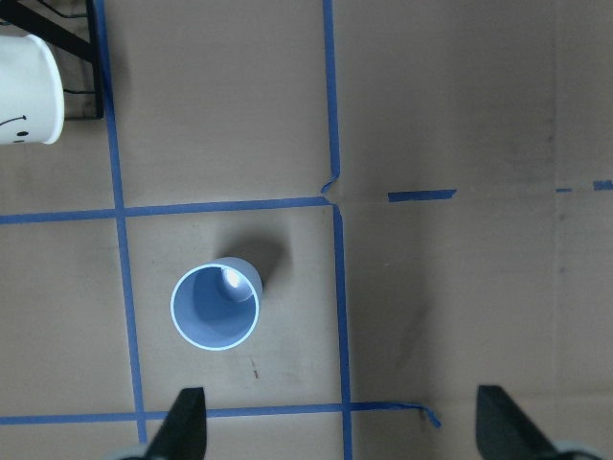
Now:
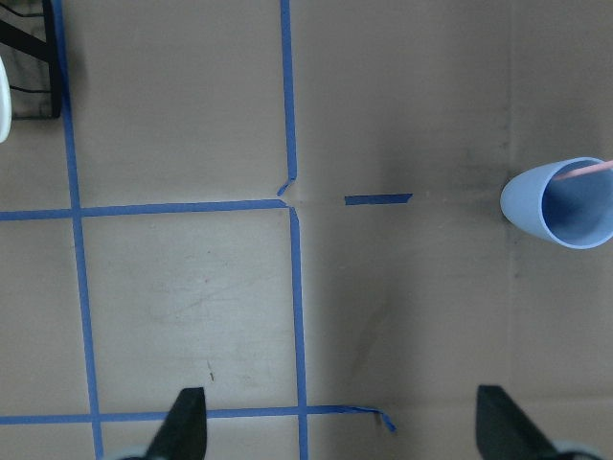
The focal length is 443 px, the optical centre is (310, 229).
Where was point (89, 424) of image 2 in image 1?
[134, 422]
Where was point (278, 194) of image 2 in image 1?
[321, 191]
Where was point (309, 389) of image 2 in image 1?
[353, 386]
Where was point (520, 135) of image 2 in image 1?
[566, 129]
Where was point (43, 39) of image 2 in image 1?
[87, 40]
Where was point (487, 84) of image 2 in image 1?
[532, 78]
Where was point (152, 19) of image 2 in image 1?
[195, 18]
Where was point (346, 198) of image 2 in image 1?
[389, 195]
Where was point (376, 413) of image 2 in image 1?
[421, 409]
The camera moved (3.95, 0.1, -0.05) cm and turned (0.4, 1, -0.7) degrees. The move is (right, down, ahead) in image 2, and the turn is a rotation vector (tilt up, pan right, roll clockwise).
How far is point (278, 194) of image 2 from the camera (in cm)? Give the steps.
Same point in image 1: (321, 191)
Lens distortion: small
Without the rotation = (321, 191) rotated by (-0.4, -1, 0.7) degrees = (314, 194)
Disparity in x = 314 − 278 = 36 px
Pixels from centre = 314 − 310 = 4 px
Depth = (focal length × move right − pixels from centre × move ahead) / disparity = (443 × 3.95 − 4 × (-0.05)) / 36 = (1749.85 − (-0.2)) / 36 = 1750.05 / 36 = 48.6 cm
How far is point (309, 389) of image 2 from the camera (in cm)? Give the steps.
Same point in image 1: (353, 386)
Lens distortion: small
Without the rotation = (353, 386) rotated by (-0.4, -1, 0.7) degrees = (343, 390)
Disparity in x = 343 − 309 = 34 px
Pixels from centre = 343 − 310 = 33 px
Depth = (focal length × move right − pixels from centre × move ahead) / disparity = (443 × 3.95 − 33 × (-0.05)) / 34 = (1749.85 − (-1.65)) / 34 = 1751.5 / 34 = 51.5 cm
